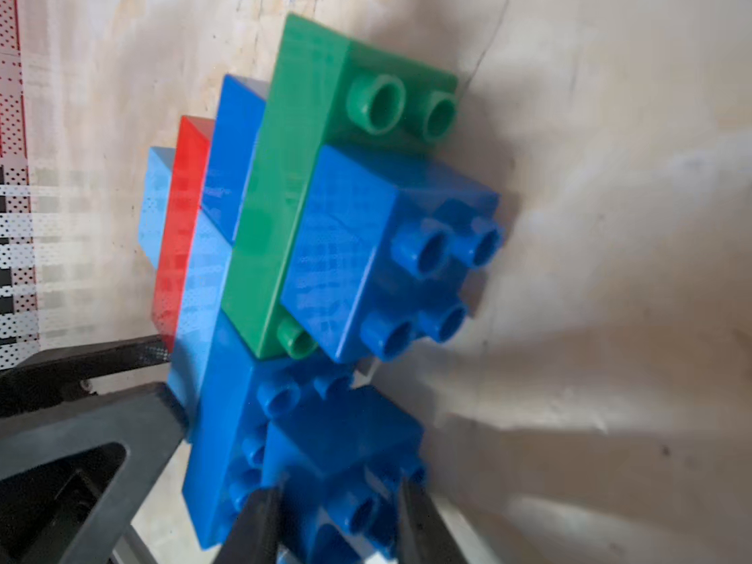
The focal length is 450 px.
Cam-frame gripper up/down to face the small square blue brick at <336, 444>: up
